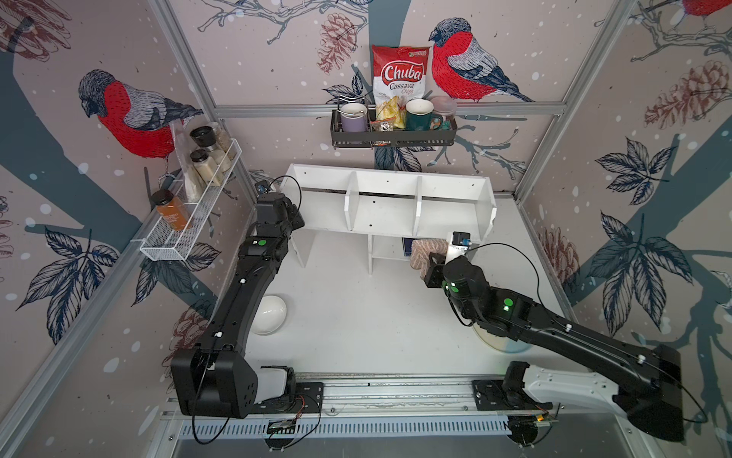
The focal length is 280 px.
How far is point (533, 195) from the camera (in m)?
1.191
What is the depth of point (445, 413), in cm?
72.6
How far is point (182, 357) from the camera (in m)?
0.396
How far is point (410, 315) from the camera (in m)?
0.900
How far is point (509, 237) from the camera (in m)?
1.099
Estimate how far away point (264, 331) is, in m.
0.847
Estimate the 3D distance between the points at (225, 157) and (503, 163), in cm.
106.9
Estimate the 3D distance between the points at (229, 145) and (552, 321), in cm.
96.1
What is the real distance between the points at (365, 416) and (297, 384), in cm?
19.8
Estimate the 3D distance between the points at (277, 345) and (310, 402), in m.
0.189
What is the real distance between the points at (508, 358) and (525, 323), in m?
0.419
